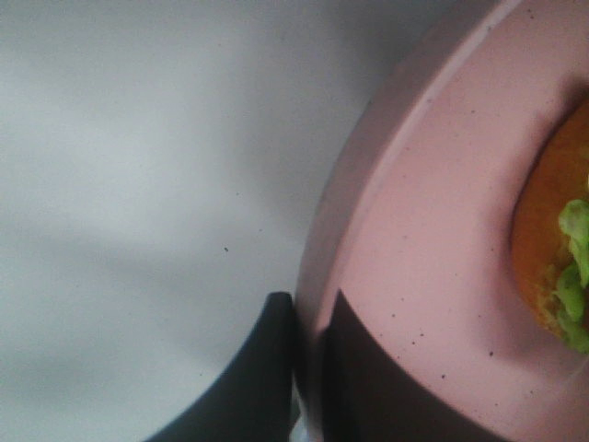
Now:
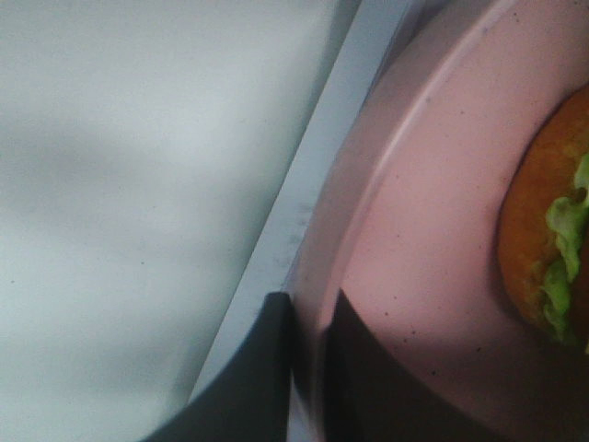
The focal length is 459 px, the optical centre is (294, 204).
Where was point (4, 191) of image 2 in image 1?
[285, 160]
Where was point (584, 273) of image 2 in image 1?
out of view
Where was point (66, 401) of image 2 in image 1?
hidden
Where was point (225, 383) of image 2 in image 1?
on the gripper
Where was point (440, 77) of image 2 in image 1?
moved
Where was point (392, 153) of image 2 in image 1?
moved
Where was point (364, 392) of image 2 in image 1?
on the gripper
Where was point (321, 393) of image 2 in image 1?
on the gripper
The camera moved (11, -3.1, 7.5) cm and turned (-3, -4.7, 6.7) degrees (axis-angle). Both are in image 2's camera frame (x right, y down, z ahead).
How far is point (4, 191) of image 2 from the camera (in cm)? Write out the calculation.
Same point in image 1: (285, 160)
Lens distortion: small
Corrected for the turn = (285, 160) rotated by (3, 4.7, -6.7) degrees = (316, 135)
Shift in x = 316 − 4 = 312 px
Pixels from centre = 316 − 294 = 22 px
Depth = (focal length × move right − pixels from centre × move ahead) / shift = (459 × 11 − 22 × 7.5) / 312 = (5049 − 165) / 312 = 4884 / 312 = 15.7 cm
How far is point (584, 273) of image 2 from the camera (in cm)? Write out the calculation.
Same point in image 1: out of view, so can't triangulate
Estimated depth ≈ 14.1 cm
